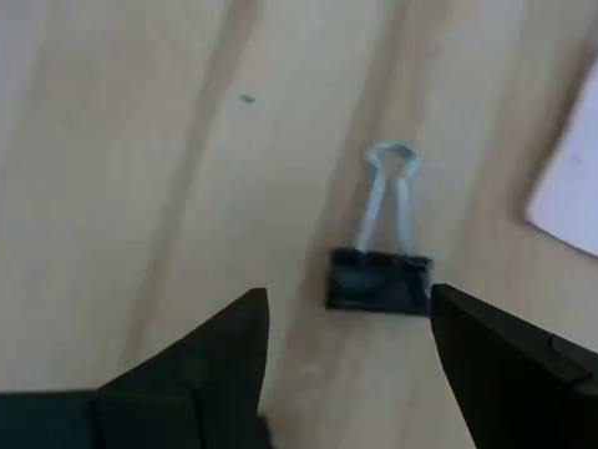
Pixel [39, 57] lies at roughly eleven centimetres from the camera.
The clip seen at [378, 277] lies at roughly thirteen centimetres from the camera.
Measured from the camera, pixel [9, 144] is eleven centimetres away.
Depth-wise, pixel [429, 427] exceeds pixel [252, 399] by four centimetres.
